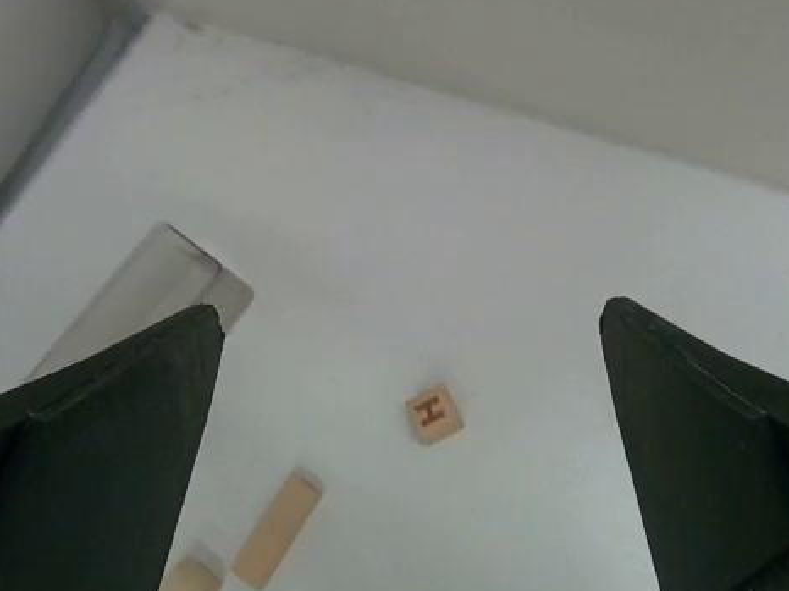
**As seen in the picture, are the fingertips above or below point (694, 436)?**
Above

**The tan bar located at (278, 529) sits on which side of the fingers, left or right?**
Left

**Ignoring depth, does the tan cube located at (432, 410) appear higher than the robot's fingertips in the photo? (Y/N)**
N

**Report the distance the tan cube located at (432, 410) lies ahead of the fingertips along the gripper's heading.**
~12.0 cm

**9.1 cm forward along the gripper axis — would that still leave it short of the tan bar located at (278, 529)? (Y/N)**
N

